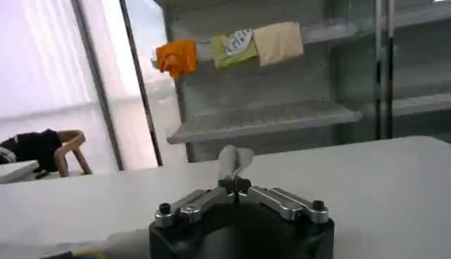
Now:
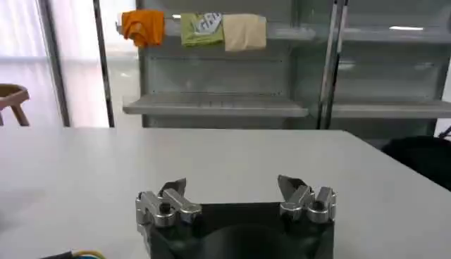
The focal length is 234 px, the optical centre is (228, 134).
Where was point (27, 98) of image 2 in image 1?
[84, 140]
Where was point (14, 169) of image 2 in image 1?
[72, 228]
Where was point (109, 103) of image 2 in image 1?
[154, 137]
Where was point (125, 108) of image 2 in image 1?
[168, 139]
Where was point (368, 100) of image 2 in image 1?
[434, 89]
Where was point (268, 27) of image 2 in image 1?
[303, 32]
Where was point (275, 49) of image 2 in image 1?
[313, 53]
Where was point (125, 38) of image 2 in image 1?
[161, 71]
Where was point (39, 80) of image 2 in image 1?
[92, 122]
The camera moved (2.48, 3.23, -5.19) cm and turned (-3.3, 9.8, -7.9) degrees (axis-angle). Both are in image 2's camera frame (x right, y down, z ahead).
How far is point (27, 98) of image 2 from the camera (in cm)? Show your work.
In image 1: (84, 140)
Lens distortion: small
With the camera's turn undone = (84, 140) rotated by (3.3, -9.8, 7.9) degrees = (23, 101)
Shift in x = 23 - 27 = -4 px, too small to triangulate
Depth ≈ 146.0 cm
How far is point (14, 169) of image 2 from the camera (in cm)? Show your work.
In image 1: (72, 228)
Lens distortion: small
With the camera's turn undone = (72, 228) rotated by (3.3, -9.8, 7.9) degrees = (-3, 198)
Shift in y = 198 - 169 = 29 px
Pixels from centre = 198 - 134 = 64 px
Depth = (focal length × move down - pixels from centre × move ahead) / shift = (234 × 3.23 - 64 × (-5.19)) / 29 = (755.82 - (-332.16)) / 29 = 1087.98 / 29 = 37.5 cm
